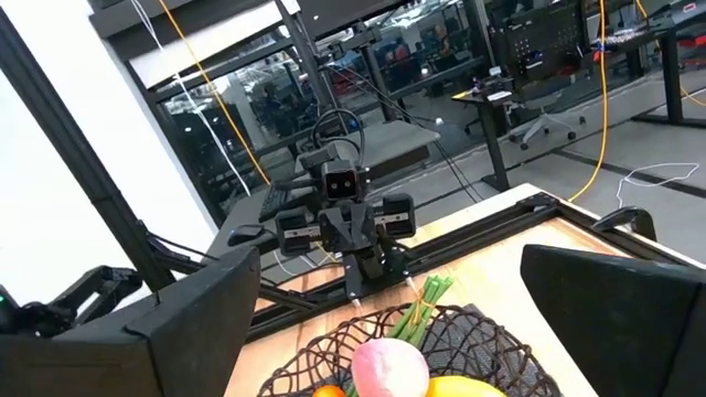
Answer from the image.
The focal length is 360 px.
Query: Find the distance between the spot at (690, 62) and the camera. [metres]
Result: 3.51 m
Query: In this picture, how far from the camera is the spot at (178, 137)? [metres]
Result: 3.49 m
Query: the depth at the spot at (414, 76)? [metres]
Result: 3.58 m
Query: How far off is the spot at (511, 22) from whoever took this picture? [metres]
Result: 2.08 m
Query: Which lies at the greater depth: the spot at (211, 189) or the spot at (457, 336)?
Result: The spot at (211, 189)
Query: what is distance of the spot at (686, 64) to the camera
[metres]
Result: 3.52 m
